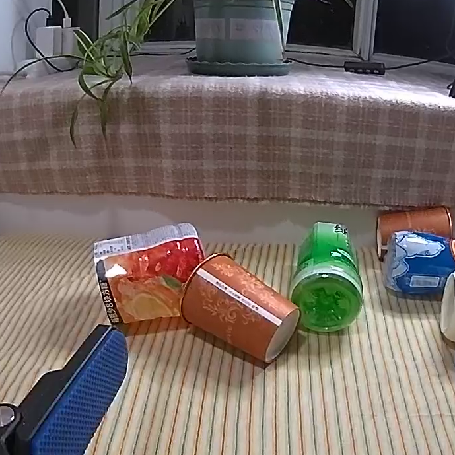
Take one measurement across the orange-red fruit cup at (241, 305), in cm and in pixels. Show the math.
Real size ≈ 5.7 cm
Edge pixels: (219, 336), (260, 280)
Size in the image = sqrt((260 - 219)^2 + (336 - 280)^2) = 69 px
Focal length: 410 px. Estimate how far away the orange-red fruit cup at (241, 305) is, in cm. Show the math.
Distance = focal length * real size / size in the image = 410 * 5.7 / 69 = 33.9 cm
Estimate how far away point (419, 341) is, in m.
0.36
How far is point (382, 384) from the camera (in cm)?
30.8
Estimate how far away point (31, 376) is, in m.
0.27
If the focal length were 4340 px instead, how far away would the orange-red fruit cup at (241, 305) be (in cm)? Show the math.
Distance = focal length * real size / size in the image = 4340 * 5.7 / 69 = 358.5 cm
